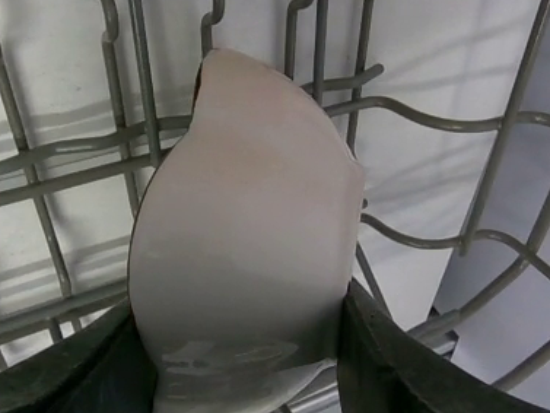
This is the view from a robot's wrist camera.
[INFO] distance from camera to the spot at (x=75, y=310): 20.7 centimetres
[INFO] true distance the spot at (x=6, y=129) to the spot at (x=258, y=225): 8.5 centimetres
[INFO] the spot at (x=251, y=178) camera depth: 12.1 centimetres
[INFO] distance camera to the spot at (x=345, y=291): 13.2 centimetres
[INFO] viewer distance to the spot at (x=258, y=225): 12.0 centimetres
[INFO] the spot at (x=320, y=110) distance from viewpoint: 13.9 centimetres
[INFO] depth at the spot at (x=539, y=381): 34.4 centimetres
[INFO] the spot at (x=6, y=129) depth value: 15.9 centimetres
